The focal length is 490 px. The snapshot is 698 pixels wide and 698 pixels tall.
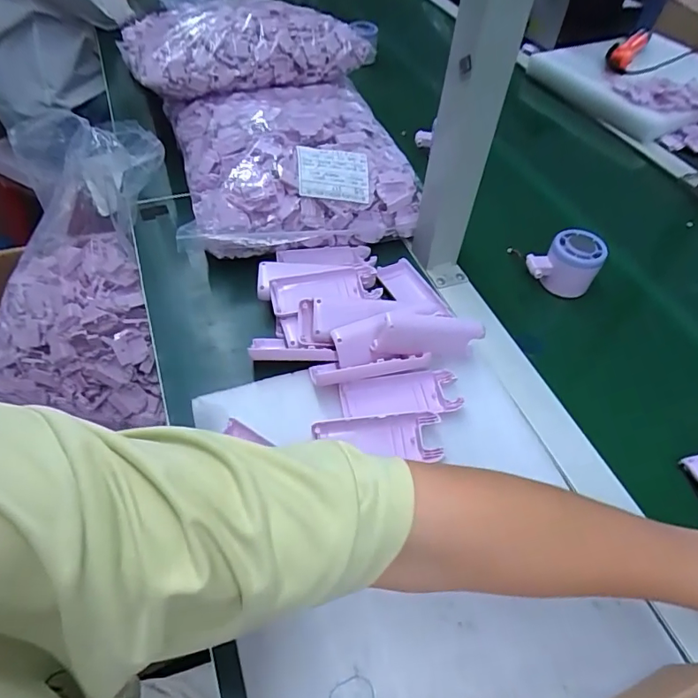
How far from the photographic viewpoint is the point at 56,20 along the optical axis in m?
0.874

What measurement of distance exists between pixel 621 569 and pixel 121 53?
0.951 m

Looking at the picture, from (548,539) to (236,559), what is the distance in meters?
0.156

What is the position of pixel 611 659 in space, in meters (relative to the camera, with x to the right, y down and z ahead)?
(0.172, 0.204, 0.324)

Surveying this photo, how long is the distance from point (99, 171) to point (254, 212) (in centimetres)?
25.7

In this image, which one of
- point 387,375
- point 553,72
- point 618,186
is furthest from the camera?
point 618,186

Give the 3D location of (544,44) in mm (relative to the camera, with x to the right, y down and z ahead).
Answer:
(375, -584, 948)

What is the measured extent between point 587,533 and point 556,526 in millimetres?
19

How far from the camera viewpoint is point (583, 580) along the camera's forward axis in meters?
0.267

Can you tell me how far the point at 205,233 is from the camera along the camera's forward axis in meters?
0.493

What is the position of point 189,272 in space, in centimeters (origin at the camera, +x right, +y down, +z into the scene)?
(-17.4, -8.3, 54.0)

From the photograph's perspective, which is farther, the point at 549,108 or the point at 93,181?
the point at 549,108

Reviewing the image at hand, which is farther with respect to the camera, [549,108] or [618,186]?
[618,186]

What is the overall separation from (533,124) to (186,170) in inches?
31.15

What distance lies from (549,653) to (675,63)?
95.0cm

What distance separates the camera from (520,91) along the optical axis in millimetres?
957

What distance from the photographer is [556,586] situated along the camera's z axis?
0.892 feet

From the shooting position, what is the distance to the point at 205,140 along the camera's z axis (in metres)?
0.573

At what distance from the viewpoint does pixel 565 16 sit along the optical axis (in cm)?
90.1

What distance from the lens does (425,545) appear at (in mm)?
243

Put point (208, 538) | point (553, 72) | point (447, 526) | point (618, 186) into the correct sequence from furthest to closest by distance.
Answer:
1. point (618, 186)
2. point (553, 72)
3. point (447, 526)
4. point (208, 538)

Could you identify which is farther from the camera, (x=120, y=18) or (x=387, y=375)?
(x=120, y=18)

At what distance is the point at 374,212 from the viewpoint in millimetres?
560
